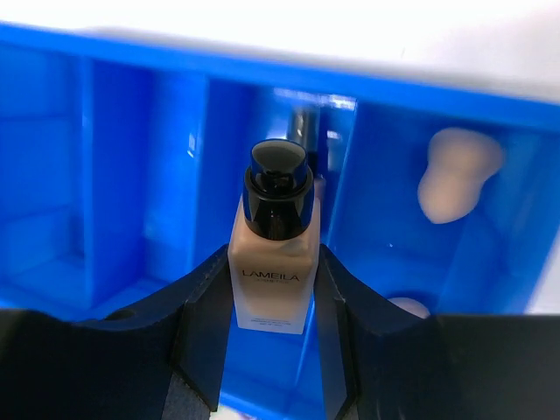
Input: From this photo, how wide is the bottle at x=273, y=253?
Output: 3.2 centimetres
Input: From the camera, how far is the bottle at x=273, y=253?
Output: 12.0 centimetres
